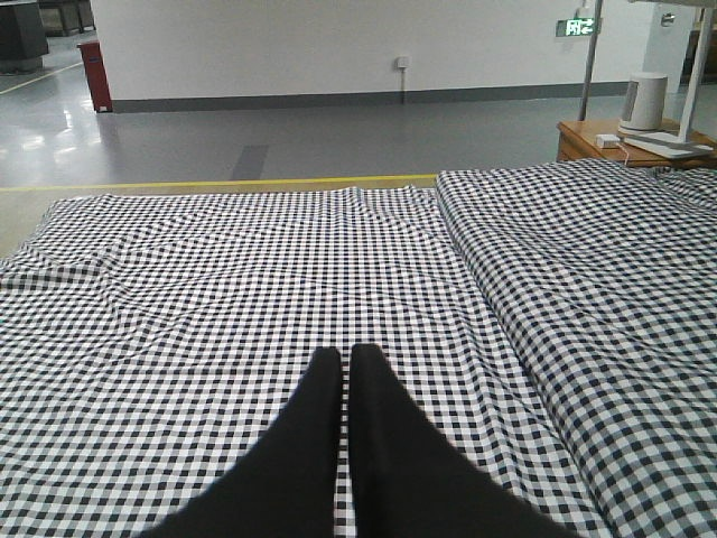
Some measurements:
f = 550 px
**depth from camera for pixel 589,435
(Unit: millimetres) Leave out the unit.**
629

**depth from camera for pixel 580,286
(Unit: millimetres) Leave out the unit.**
873

**depth from camera for pixel 698,253
(Unit: millimetres) Leave out the unit.**
929

**depth from camera for pixel 471,204
(Unit: millimetres) Leave out the unit.**
1242

**depth from camera for pixel 312,465
(Unit: millimetres) Leave out the unit.**
73

**depth from camera for pixel 566,210
(Unit: millimetres) Leave out the unit.**
1153

**Say the depth of pixel 304,309. (Unit: millimetres) Leave out the unit.**
972

**Distance from pixel 312,465 to pixel 566,210 in millimetres? Leave out the unit.**
1178

